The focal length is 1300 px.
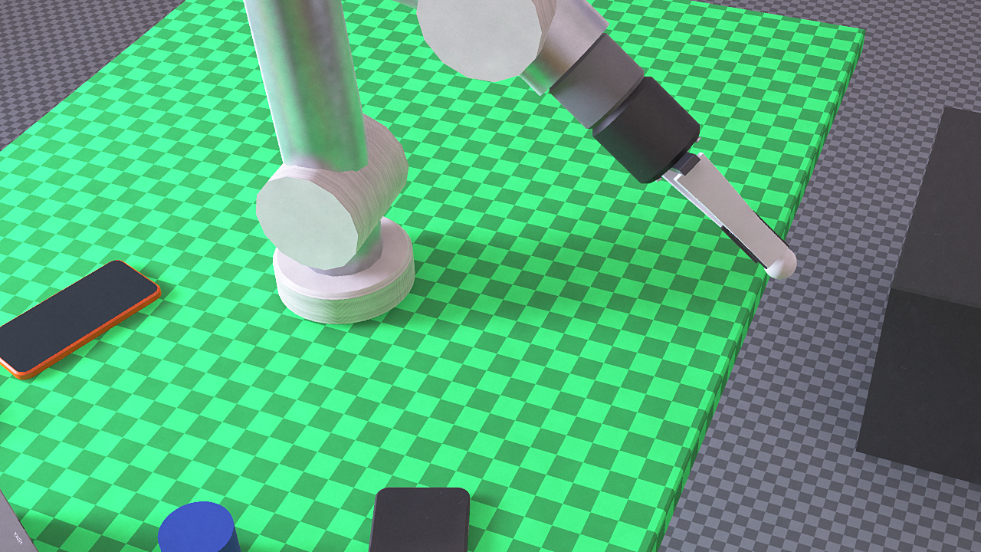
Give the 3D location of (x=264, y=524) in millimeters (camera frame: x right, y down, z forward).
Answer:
(-162, 177, 928)

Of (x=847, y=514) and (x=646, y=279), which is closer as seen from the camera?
(x=646, y=279)

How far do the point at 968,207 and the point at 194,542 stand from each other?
1.500 metres

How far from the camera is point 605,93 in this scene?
0.897 m

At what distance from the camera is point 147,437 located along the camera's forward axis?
0.997 m

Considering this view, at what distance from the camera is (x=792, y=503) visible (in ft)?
6.640

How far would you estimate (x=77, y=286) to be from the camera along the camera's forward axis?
1126 millimetres

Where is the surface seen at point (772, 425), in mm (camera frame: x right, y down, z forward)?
(468, 248, 2150)

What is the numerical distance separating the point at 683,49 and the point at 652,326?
17.71 inches

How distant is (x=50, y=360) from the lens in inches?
41.63

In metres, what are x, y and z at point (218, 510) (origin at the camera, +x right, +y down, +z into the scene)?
(-0.185, 0.160, 0.884)

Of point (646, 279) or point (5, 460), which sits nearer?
point (5, 460)

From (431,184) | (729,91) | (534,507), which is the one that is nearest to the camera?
(534,507)

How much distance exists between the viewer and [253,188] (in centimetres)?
124.0

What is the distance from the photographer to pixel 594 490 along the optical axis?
3.086 feet

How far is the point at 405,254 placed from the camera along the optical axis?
110.1cm

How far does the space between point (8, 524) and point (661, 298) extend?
0.544 meters

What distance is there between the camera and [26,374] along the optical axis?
1046 mm

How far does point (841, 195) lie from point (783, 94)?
4.439ft

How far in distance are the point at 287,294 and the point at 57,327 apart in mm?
195

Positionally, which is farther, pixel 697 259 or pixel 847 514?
pixel 847 514

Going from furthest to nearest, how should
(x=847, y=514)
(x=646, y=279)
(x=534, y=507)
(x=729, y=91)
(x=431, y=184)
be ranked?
(x=847, y=514), (x=729, y=91), (x=431, y=184), (x=646, y=279), (x=534, y=507)

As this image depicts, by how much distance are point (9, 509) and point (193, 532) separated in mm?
119
